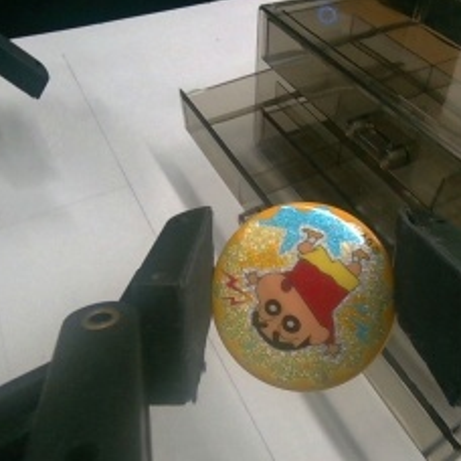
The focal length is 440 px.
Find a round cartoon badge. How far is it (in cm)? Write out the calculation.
Location: (304, 308)
Endpoints: (303, 203), (303, 389)
Apparent span = 389 − 203 = 186 px
Real span ≈ 3.7 cm
Depth = focal length × real span / apparent span = 440 × 3.7 / 186 = 8.8 cm
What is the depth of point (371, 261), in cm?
8.7
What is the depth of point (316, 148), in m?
0.266
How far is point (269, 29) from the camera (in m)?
0.251
